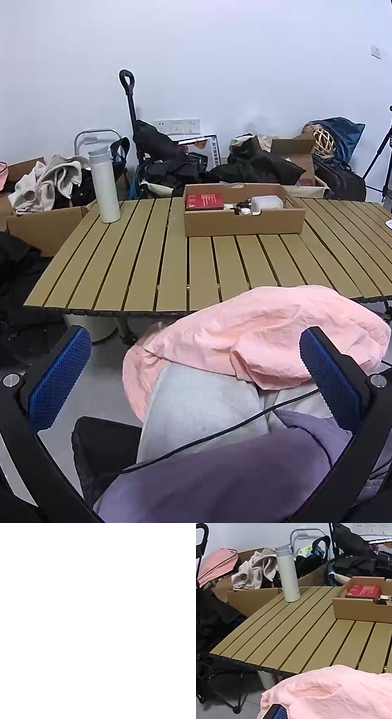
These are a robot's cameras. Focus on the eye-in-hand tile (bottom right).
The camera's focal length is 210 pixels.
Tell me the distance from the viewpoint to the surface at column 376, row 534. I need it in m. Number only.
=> 1.189
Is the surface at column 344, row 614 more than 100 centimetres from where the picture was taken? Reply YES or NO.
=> NO.
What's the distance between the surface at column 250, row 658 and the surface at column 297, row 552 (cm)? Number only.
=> 84.1
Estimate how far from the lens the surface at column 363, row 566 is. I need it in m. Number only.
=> 0.927
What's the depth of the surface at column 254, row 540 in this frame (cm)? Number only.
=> 167.9
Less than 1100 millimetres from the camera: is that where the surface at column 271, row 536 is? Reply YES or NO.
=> NO.
